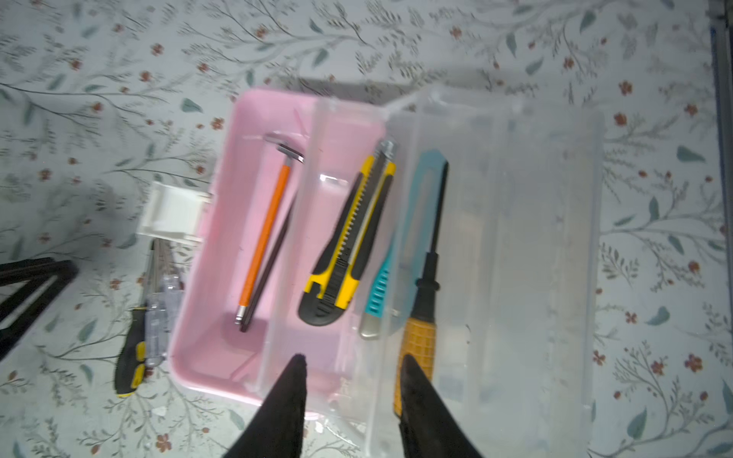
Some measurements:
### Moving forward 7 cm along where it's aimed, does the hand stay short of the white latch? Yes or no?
Yes.

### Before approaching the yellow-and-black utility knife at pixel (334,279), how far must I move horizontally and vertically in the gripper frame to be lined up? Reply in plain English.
To center the yellow-and-black utility knife at pixel (334,279) on the tool axis, the gripper moves 1.3 cm left and 4.2 cm down.

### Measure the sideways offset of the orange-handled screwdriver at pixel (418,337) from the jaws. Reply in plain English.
The lateral offset of the orange-handled screwdriver at pixel (418,337) from the gripper fingertips is 4.2 cm right.

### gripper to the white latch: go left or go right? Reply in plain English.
In the photo, the white latch is found to the left of the gripper.

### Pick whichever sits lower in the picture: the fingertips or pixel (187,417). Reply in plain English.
Pixel (187,417) is lower in the picture.

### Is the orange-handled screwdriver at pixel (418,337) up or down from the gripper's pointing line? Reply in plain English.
To aim directly at the orange-handled screwdriver at pixel (418,337), the end effector must shift, in its own frame, down.

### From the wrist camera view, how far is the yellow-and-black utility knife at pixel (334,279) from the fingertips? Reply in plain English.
The distance from the fingertips to the yellow-and-black utility knife at pixel (334,279) is 11.2 cm.

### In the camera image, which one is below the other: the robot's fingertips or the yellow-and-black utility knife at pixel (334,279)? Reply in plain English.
The robot's fingertips appear below the yellow-and-black utility knife at pixel (334,279) in the camera image.

